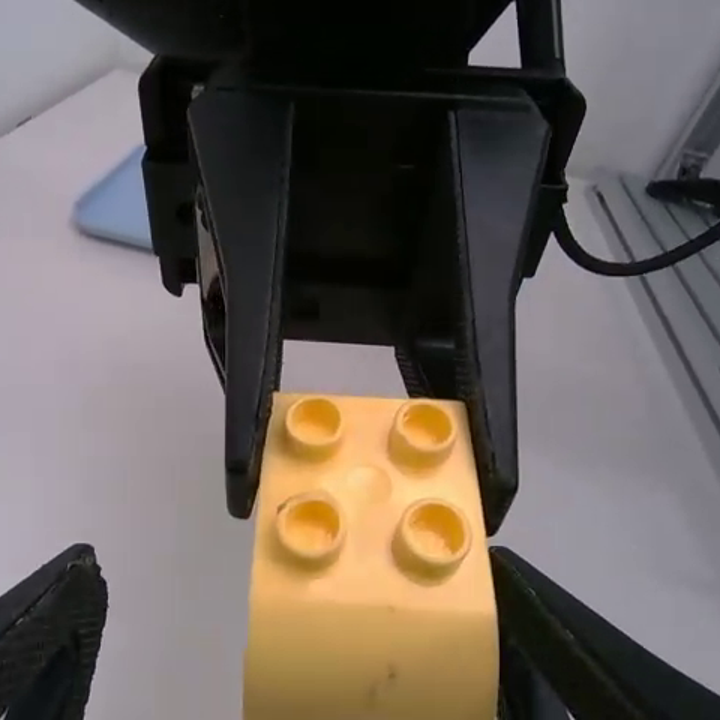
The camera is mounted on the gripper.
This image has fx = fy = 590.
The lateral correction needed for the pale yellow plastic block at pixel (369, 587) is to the right.
